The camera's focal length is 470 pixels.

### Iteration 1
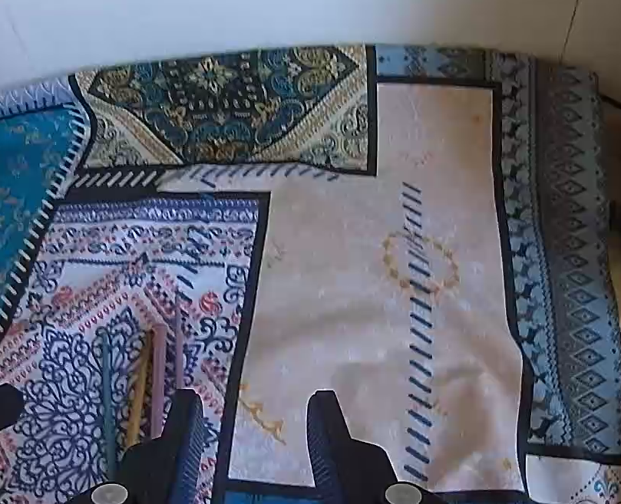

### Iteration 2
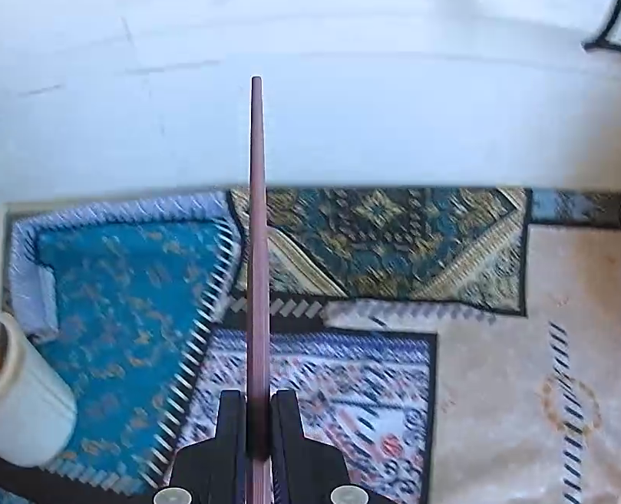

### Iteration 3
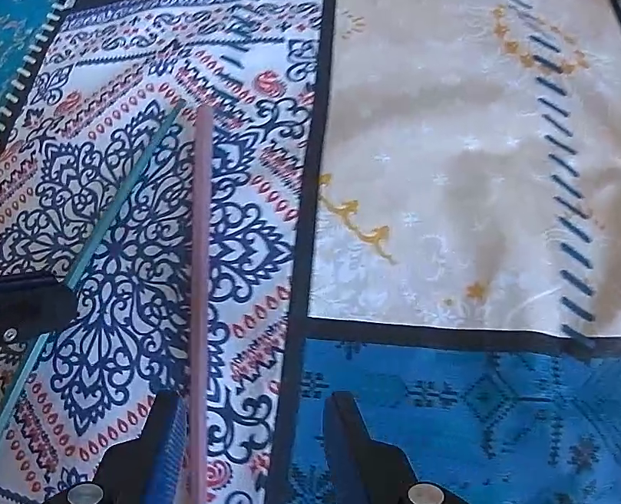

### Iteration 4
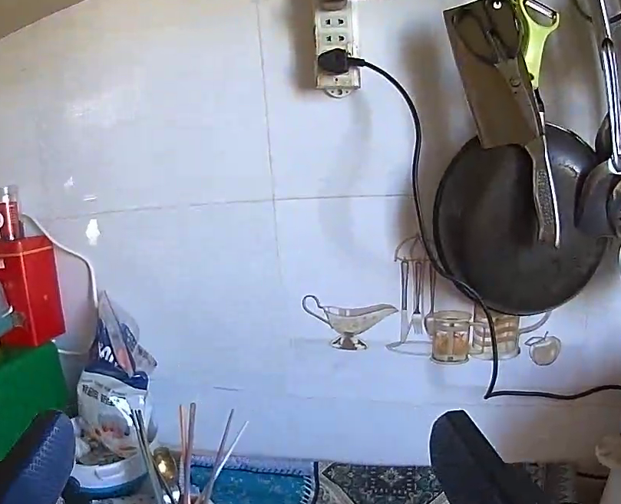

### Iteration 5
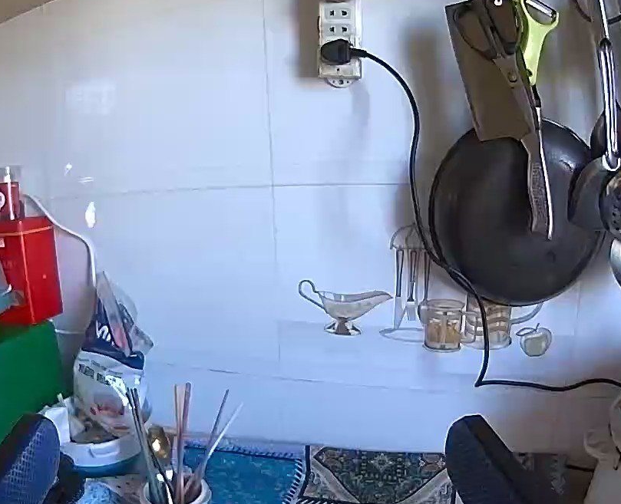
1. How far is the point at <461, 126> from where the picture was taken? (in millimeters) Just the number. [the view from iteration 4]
571
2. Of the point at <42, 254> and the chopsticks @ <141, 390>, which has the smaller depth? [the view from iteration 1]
chopsticks @ <141, 390>
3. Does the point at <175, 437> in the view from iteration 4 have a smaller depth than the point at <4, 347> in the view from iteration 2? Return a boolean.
false
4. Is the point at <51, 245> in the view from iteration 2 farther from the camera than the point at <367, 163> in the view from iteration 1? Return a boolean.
true
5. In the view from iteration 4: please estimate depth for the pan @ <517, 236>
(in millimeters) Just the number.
505
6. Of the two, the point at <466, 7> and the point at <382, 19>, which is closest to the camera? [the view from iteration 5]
point at <466, 7>
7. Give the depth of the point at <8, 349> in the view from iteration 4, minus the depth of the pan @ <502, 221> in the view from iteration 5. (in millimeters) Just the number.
168
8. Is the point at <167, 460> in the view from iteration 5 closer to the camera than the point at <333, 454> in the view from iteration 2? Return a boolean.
false
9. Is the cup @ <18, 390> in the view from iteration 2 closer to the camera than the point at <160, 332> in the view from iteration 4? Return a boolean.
true
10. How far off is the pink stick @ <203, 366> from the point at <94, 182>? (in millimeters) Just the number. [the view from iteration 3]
102
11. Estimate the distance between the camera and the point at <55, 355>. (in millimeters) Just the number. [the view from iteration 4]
725
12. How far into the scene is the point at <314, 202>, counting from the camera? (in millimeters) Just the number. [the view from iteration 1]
318
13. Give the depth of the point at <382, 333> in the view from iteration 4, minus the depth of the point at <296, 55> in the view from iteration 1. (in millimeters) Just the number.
317
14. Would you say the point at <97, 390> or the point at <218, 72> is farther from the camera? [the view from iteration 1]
point at <218, 72>
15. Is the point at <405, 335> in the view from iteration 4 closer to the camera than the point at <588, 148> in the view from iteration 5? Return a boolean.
false
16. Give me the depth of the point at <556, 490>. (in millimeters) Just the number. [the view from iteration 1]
210
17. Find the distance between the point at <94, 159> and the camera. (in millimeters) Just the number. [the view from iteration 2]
393
